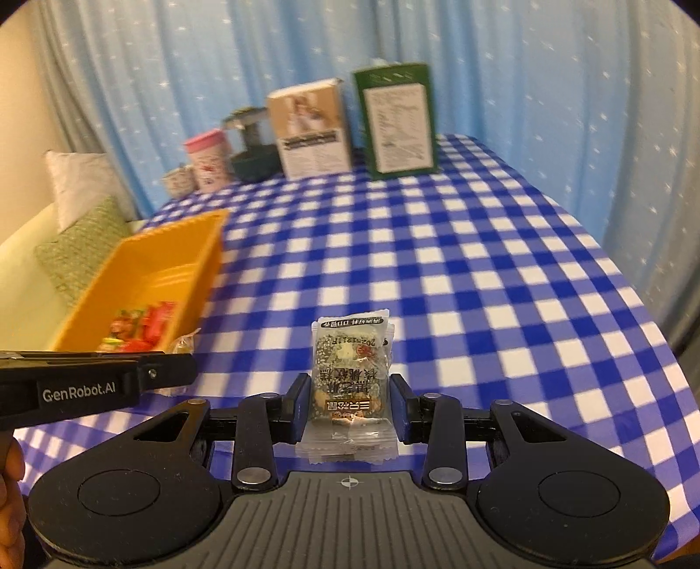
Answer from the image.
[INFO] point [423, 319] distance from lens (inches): 12.1
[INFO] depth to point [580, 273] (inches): 12.1
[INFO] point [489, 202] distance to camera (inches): 17.1
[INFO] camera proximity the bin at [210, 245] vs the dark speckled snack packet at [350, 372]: dark speckled snack packet
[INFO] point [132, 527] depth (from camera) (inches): 1.4
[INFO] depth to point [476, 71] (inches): 24.6
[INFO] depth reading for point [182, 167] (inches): 27.0
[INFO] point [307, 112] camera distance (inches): 21.2
